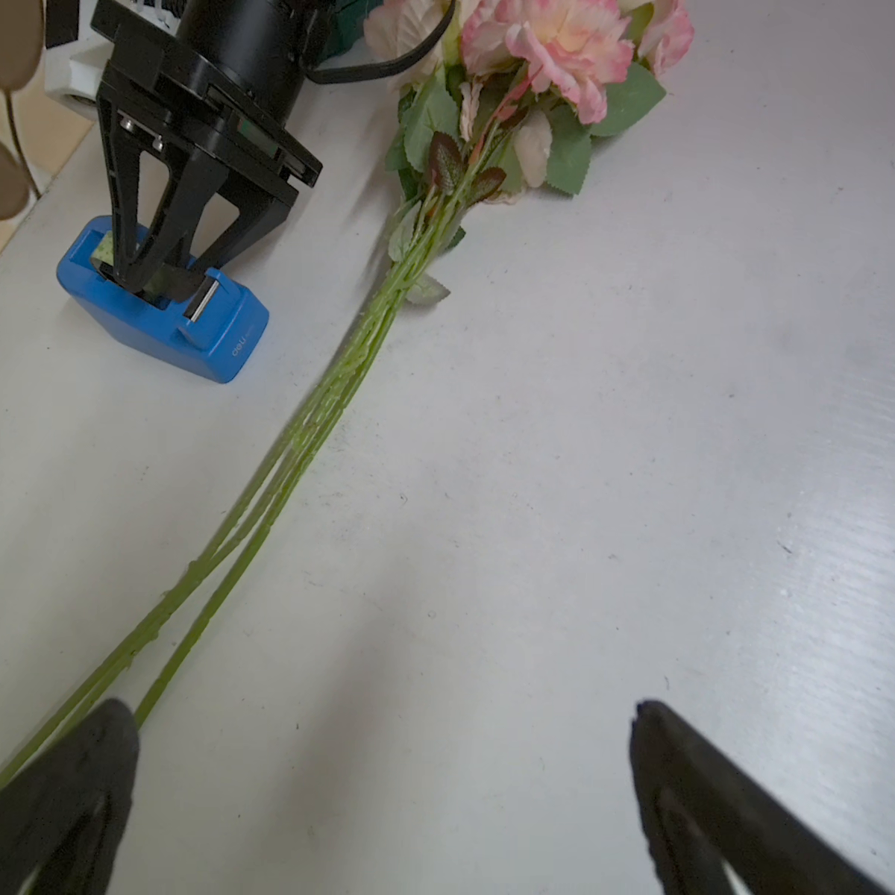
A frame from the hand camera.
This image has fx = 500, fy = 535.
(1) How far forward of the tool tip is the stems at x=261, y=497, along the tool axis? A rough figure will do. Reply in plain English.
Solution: 7 in ahead.
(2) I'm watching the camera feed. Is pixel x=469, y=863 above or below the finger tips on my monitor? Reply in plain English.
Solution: In the picture, pixel x=469, y=863 is below the finger tips.
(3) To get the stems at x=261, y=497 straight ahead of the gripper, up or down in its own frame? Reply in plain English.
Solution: It's down.
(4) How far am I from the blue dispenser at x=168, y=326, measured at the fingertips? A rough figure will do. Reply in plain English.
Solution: Looks like 10 in.
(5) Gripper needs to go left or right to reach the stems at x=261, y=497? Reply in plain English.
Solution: Left, that's it.
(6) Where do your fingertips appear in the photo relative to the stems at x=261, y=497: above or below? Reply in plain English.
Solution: In the photo, the fingertips are below the stems at x=261, y=497.
